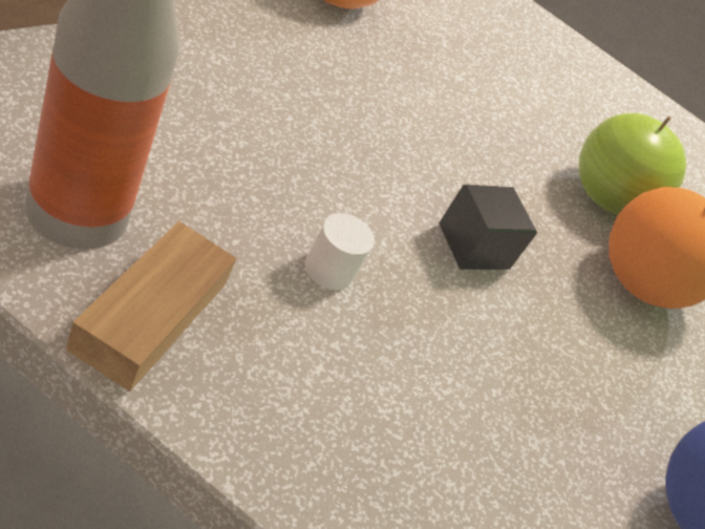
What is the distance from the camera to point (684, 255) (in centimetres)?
49.9

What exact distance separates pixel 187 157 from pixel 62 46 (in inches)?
5.33

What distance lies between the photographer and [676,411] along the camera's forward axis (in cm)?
49.3

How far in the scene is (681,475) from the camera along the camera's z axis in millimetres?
416

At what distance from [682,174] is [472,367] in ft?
0.673

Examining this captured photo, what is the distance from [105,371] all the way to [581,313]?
26.7cm

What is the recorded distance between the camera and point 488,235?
0.484 metres

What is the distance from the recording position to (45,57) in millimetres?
492

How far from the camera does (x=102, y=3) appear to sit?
1.105 feet

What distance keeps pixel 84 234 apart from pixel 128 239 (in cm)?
2.5

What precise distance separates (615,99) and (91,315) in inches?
18.23

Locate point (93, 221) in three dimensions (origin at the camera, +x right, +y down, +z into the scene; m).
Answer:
(-0.112, -0.018, 0.407)

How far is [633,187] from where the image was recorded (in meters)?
0.554

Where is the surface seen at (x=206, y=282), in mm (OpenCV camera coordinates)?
(-64, 8, 406)

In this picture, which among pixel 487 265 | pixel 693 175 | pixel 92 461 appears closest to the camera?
pixel 487 265

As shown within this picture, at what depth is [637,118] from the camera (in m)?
0.565

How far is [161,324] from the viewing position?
383 millimetres

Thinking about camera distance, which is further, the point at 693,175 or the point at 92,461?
the point at 92,461

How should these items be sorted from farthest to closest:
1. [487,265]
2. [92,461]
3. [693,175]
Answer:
[92,461] → [693,175] → [487,265]

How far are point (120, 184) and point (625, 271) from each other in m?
0.284

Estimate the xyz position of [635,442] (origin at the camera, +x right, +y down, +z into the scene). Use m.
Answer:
(0.143, 0.090, 0.467)

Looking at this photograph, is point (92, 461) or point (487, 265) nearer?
point (487, 265)
